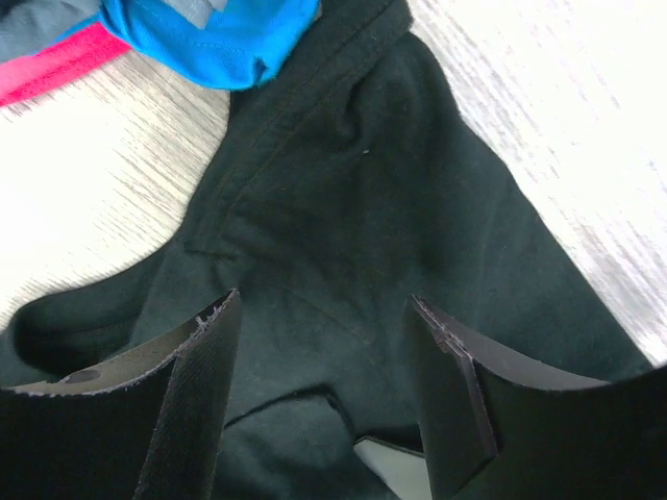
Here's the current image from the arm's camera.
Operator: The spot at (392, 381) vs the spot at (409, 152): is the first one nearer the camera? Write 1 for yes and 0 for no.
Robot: 0
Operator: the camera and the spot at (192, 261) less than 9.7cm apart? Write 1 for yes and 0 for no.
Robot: 0
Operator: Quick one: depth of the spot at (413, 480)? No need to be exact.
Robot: Roughly 20cm from the viewpoint.
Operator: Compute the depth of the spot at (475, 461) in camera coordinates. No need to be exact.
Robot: 8cm or so.
